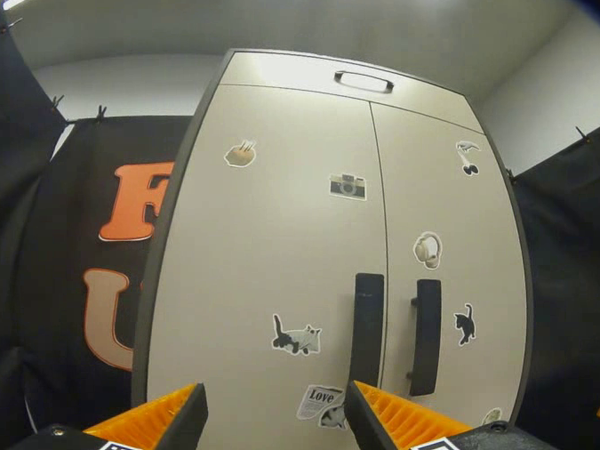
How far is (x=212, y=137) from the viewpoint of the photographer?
37.3 centimetres

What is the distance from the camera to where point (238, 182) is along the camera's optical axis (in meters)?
0.345

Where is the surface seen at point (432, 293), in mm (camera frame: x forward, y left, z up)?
(291, -153, -84)

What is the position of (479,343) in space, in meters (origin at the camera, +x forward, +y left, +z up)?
(0.300, -0.251, -0.175)

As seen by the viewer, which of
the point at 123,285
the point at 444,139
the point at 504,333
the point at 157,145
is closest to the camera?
the point at 504,333

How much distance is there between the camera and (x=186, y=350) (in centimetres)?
25.1

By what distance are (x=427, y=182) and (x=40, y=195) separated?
3.479ft

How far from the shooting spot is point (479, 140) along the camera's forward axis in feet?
1.534

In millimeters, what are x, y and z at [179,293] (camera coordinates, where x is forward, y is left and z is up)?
(276, 129, -83)

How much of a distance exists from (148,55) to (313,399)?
268.2 centimetres

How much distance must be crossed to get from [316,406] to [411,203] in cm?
31.2

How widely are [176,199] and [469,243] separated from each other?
40.3 centimetres

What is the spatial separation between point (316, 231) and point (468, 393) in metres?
0.329

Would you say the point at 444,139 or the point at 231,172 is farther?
the point at 444,139

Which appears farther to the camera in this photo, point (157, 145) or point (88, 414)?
point (157, 145)

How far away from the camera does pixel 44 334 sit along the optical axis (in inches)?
19.80

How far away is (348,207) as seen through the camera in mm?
352

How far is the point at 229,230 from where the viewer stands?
0.316 m

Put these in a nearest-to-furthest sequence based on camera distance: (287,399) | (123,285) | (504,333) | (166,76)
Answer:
(287,399), (504,333), (123,285), (166,76)

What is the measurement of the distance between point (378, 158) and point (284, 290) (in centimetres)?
25.3

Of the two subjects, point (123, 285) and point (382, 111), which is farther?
point (123, 285)

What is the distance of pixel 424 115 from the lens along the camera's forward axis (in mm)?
478

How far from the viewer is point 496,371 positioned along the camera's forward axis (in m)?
0.286
